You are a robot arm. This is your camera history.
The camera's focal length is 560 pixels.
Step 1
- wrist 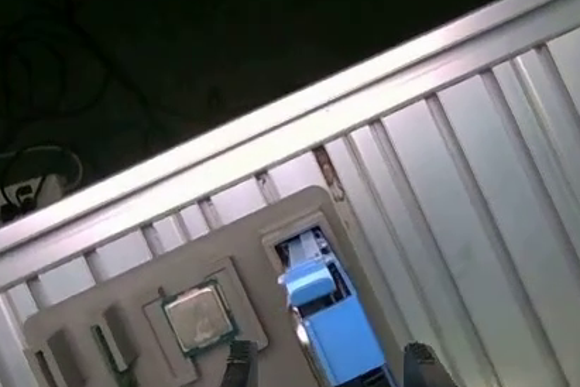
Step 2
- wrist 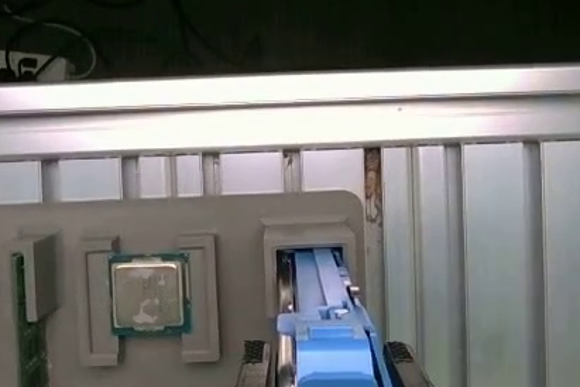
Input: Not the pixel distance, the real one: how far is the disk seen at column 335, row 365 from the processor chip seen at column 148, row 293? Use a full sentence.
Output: The disk seen at column 335, row 365 and the processor chip seen at column 148, row 293 are 150 millimeters apart.
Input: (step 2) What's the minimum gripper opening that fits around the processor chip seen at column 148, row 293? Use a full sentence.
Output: To fit around the processor chip seen at column 148, row 293, the fingers should spread 36 millimeters.
